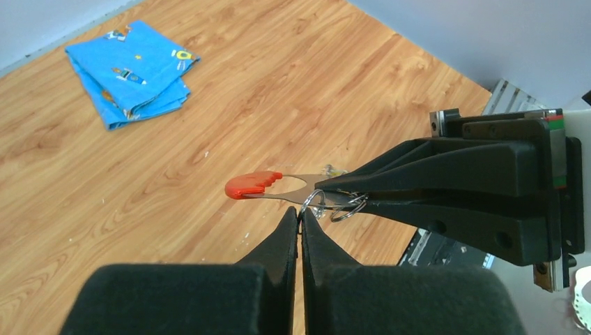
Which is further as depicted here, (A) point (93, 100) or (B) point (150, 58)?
(B) point (150, 58)

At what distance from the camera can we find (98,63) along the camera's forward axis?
0.51 metres

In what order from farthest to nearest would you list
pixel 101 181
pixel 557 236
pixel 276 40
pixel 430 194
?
pixel 276 40
pixel 101 181
pixel 430 194
pixel 557 236

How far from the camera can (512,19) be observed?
60.4 centimetres

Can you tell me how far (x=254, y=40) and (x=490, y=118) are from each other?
567 millimetres

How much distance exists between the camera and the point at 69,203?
434mm

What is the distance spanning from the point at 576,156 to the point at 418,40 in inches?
28.88

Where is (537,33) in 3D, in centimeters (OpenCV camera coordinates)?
(47.6, -27.6, 59.7)

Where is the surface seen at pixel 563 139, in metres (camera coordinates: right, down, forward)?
(0.104, -0.012, 0.118)

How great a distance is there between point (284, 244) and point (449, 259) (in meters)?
0.48

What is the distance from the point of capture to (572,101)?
64.1 cm

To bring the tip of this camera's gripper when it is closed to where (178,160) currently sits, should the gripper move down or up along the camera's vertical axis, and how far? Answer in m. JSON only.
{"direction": "up", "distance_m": 0.034}

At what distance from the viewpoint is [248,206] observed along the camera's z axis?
18.72 inches

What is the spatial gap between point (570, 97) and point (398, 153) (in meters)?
0.68

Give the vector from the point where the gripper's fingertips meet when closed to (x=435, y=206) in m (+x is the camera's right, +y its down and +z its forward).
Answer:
(0.070, 0.000, 0.005)

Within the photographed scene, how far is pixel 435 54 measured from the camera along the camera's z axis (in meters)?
0.75

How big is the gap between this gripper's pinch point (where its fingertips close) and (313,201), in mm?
44

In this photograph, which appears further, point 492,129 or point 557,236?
point 492,129

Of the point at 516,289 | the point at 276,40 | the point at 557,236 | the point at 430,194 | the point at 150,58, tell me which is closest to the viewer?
the point at 557,236

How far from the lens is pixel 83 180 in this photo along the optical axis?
1.479 ft

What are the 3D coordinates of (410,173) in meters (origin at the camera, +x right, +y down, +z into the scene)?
(0.059, 0.001, 0.160)

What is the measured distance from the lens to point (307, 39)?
2.143ft

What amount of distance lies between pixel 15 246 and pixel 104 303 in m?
0.52

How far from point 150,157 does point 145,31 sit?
26.9cm

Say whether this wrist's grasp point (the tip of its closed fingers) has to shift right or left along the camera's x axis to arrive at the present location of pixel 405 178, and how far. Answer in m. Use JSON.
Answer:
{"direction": "right", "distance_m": 0.058}

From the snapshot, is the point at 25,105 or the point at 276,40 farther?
the point at 276,40

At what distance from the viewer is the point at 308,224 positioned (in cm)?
11.5
